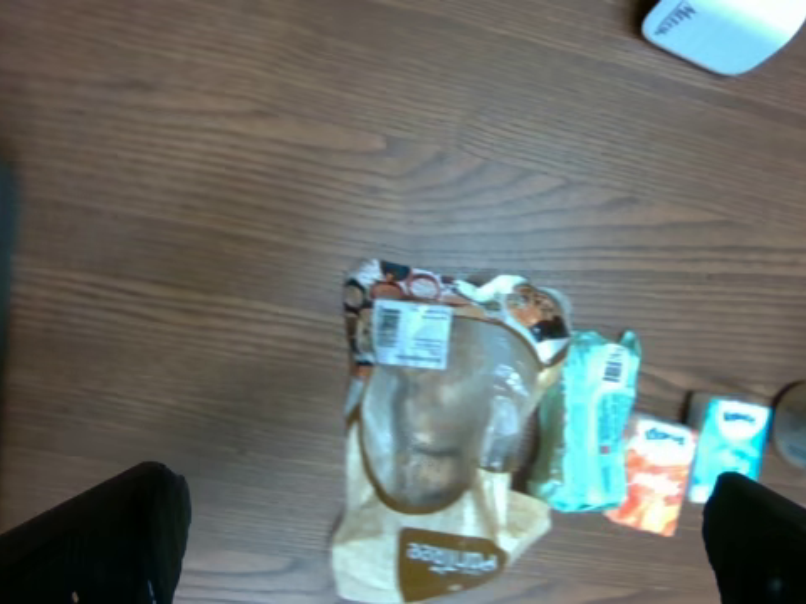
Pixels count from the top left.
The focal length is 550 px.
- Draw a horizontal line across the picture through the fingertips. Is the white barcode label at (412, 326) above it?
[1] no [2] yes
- [2] yes
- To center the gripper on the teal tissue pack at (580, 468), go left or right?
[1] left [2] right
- [2] right
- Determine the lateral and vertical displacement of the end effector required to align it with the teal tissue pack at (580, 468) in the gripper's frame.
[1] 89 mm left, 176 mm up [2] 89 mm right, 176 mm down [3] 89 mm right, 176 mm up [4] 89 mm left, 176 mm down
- [2] 89 mm right, 176 mm down
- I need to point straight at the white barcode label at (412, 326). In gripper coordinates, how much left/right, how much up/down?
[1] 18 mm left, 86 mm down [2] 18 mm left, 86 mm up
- [1] 18 mm left, 86 mm down
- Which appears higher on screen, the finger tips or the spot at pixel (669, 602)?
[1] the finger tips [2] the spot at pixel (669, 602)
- [1] the finger tips
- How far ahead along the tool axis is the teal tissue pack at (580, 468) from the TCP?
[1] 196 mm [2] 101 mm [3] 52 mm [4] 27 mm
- [1] 196 mm
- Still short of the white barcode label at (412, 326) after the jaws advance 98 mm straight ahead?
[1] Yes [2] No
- [1] Yes
